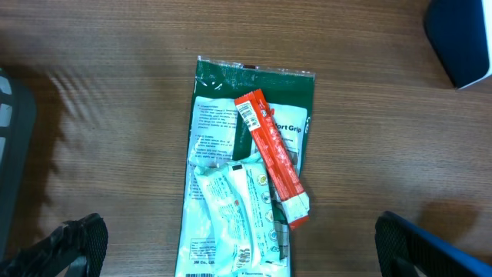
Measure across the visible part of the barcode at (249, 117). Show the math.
Physical span ≈ 3.1 cm
Edges: (242, 103), (255, 128)
Span in pixels = √((255 − 242)² + (128 − 103)²) = 28 px
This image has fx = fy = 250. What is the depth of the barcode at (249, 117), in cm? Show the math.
Depth = focal length × physical span / span in pixels = 250 × 3.1 / 28 = 27.7 cm
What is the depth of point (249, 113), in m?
0.273
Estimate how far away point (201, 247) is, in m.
0.269
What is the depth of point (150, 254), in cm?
28.6
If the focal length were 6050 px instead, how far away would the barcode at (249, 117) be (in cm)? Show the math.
Depth = focal length × physical span / span in pixels = 6050 × 3.1 / 28 = 669.8 cm
